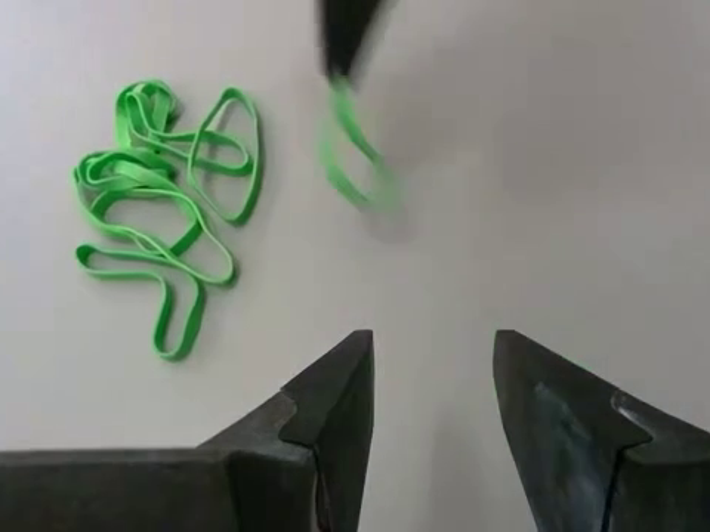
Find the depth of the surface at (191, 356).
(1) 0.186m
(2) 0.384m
(1) 0.186m
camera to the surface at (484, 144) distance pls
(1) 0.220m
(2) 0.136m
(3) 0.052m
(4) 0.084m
(1) 0.220m
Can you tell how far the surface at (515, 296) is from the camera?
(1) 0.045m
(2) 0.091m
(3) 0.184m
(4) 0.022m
(3) 0.184m
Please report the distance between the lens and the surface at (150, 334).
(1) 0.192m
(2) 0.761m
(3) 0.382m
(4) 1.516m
(1) 0.192m
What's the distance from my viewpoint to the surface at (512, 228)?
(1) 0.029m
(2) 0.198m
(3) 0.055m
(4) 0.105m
(2) 0.198m
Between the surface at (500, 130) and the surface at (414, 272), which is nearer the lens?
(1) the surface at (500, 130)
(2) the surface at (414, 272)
(2) the surface at (414, 272)
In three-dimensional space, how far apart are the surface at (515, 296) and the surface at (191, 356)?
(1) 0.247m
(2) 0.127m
(2) 0.127m
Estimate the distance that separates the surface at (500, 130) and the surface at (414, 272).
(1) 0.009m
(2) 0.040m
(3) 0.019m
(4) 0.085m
(4) 0.085m
